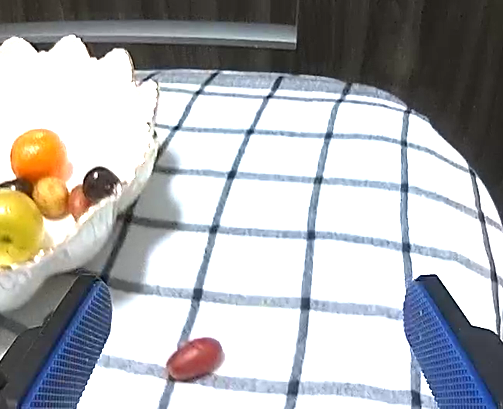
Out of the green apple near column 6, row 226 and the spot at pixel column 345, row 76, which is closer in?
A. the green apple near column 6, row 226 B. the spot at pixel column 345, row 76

A

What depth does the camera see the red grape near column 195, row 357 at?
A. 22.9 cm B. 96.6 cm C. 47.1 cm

A

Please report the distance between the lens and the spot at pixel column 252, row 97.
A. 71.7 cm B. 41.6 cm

B

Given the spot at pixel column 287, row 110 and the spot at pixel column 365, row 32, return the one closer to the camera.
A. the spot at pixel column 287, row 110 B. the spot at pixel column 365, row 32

A

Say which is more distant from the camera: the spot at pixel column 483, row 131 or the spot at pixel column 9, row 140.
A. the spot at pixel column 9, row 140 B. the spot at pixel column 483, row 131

B

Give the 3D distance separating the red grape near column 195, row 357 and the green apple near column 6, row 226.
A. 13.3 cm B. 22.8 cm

A

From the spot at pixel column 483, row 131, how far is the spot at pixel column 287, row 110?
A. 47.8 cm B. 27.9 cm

A

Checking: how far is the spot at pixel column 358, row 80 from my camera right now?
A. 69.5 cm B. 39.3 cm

A

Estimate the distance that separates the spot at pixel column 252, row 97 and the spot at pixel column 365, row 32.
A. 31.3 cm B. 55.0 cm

A

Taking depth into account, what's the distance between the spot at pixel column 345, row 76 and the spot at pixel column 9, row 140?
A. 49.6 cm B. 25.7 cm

A

